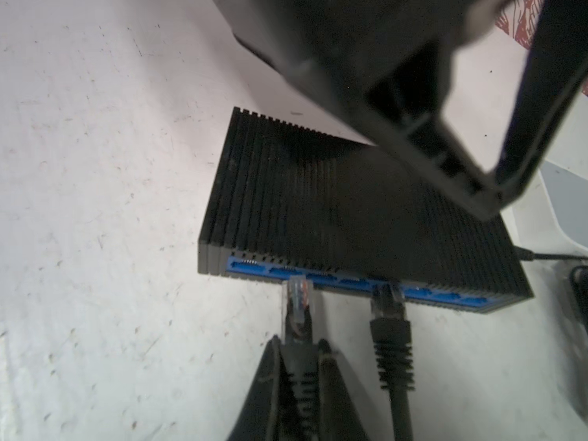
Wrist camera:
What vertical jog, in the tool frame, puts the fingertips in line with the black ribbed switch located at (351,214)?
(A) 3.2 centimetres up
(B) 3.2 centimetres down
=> (A) 3.2 centimetres up
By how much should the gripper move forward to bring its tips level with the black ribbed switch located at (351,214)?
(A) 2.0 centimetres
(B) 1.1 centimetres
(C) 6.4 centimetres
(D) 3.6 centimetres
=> (D) 3.6 centimetres
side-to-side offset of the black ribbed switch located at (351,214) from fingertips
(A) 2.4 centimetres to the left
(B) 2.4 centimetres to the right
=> (B) 2.4 centimetres to the right
